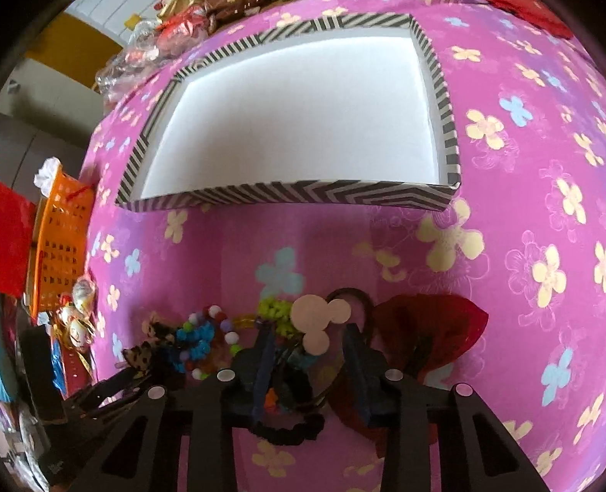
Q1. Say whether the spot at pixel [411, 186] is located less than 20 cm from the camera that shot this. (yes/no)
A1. yes

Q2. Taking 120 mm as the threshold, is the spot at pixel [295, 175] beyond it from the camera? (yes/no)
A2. yes

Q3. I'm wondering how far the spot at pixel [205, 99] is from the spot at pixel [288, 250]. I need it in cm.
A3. 24.4 cm

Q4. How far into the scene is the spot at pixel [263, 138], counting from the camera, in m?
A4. 0.192 m

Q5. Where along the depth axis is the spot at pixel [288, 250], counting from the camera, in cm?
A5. 16.3 cm

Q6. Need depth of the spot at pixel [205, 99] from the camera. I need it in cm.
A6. 24.8 cm

